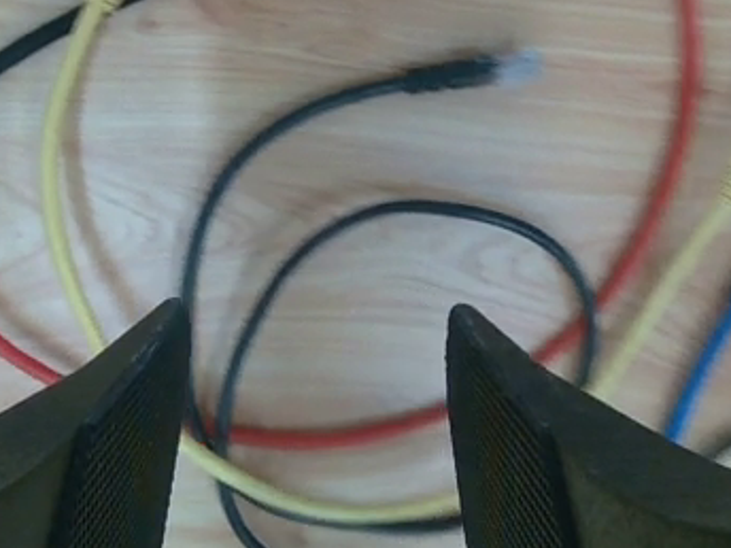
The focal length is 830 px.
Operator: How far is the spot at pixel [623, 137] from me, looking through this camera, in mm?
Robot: Approximately 312 mm.
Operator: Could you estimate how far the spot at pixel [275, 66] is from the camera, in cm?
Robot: Looks like 28.5 cm.
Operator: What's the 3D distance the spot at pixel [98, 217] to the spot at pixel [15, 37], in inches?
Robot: My estimate is 2.7 in.
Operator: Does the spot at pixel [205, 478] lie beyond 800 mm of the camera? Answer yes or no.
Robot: no
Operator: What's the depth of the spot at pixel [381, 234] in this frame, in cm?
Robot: Looks like 30.7 cm.
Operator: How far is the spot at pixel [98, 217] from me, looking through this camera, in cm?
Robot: Close to 28.9 cm.
